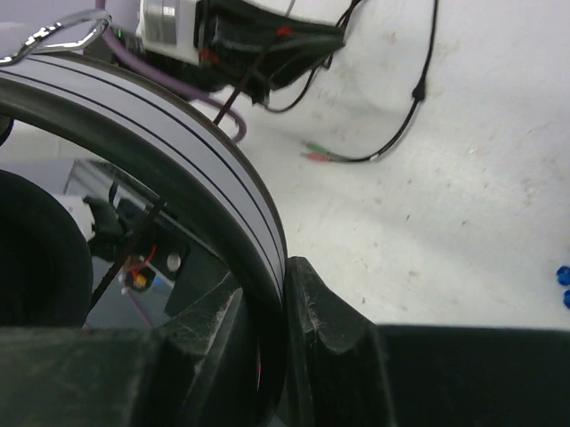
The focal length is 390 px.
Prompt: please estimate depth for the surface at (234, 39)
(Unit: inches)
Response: around 13.1 inches

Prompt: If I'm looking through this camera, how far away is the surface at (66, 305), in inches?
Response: around 6.8 inches

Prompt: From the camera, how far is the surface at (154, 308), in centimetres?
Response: around 66.7 centimetres

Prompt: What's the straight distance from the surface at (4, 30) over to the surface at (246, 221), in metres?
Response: around 0.076 metres

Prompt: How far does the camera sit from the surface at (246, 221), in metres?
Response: around 0.100 metres

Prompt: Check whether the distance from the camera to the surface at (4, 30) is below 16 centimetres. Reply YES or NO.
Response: YES

